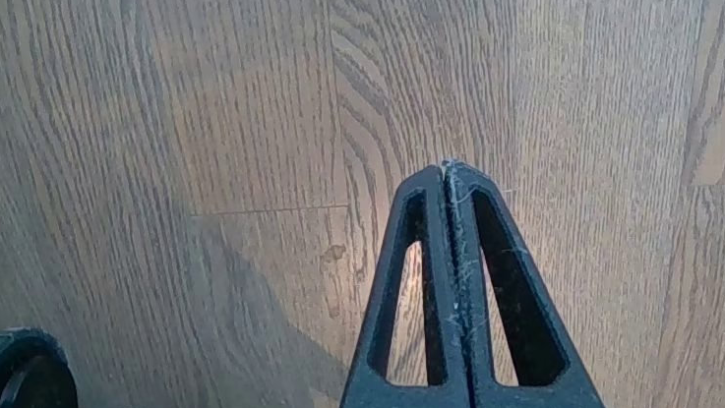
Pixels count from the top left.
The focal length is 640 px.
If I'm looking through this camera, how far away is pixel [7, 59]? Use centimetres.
45.4 centimetres
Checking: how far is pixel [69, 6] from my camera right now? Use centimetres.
43.7 centimetres
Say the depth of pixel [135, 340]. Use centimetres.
54.2 centimetres
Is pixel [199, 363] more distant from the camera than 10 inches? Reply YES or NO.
YES
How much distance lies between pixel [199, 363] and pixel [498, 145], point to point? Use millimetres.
311 millimetres
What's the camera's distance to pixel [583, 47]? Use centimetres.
42.2 centimetres
